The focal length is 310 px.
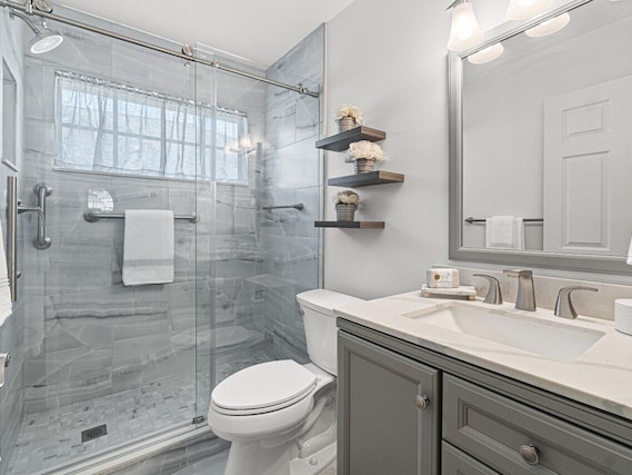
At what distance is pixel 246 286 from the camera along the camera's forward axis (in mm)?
2408

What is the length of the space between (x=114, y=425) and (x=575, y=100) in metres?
2.66

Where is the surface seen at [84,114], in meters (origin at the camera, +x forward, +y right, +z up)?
(2.08, -1.47, 0.79)

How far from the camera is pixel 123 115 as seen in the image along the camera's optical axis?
217 cm

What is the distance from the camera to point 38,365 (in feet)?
6.52

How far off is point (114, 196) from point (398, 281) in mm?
1943

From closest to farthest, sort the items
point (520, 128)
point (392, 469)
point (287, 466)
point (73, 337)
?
point (392, 469)
point (520, 128)
point (287, 466)
point (73, 337)

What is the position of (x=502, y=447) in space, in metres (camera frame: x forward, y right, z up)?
(0.61, 0.37, -0.42)

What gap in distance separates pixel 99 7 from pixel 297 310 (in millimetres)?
2291

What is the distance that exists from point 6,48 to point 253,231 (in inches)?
62.6

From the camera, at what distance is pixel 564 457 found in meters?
0.52

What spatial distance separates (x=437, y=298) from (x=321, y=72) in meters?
1.65

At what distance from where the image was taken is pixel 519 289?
3.27ft

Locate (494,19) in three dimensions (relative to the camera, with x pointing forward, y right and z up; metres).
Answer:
(1.16, 0.68, 0.82)

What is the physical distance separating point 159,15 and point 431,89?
1807 mm

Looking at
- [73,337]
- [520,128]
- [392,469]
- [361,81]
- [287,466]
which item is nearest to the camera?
[392,469]

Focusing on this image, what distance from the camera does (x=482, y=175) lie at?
1.20 metres

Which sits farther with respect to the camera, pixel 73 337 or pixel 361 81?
pixel 73 337

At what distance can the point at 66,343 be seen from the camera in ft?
6.78

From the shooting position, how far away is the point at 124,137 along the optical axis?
2184 mm

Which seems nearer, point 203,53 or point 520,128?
point 520,128

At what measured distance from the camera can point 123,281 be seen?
7.13 ft

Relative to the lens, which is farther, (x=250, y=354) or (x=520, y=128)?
(x=250, y=354)
